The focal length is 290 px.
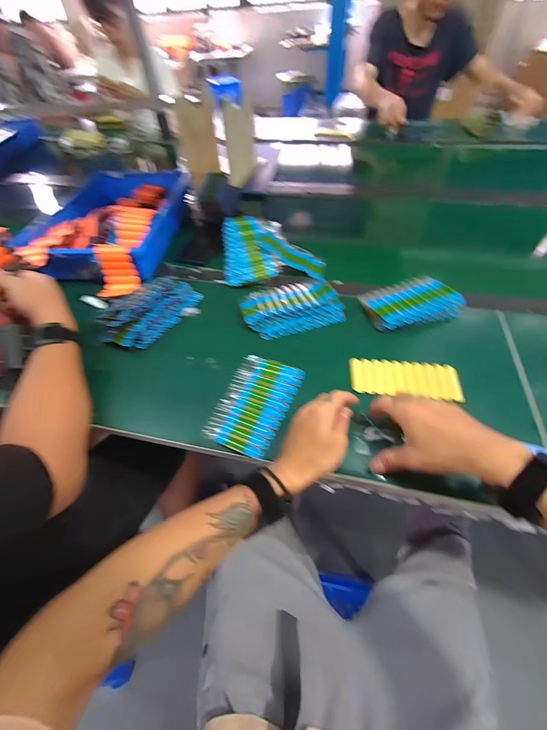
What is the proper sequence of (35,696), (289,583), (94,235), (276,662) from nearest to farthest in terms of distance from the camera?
(35,696)
(276,662)
(289,583)
(94,235)

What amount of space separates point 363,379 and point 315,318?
0.145 meters

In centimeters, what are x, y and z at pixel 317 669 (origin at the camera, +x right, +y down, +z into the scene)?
(6.0, 41.7, 39.4)

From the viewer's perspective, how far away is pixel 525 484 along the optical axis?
0.821 ft

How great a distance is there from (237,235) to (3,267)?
408 millimetres

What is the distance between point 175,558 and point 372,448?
254 mm

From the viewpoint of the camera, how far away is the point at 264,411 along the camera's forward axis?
0.407m

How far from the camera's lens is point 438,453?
297 mm

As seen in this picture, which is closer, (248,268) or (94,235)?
(248,268)

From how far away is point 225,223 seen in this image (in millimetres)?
634

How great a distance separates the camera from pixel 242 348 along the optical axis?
0.621 m

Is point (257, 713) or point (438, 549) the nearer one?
point (257, 713)

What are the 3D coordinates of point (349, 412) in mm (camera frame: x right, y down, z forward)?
(97, 61, 367)

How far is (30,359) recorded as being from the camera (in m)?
0.404

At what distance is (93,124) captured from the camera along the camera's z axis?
1.661 m

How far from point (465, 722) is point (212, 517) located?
43.0cm

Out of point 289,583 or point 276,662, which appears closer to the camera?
point 276,662

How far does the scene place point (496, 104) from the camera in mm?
1329

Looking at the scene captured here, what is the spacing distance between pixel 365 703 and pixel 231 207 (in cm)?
103.3

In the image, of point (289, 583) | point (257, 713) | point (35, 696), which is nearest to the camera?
point (35, 696)

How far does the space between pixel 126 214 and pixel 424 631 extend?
927 mm

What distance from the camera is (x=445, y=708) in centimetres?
35.9

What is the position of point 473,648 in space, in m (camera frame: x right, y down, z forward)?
(0.315, 0.446, 0.452)
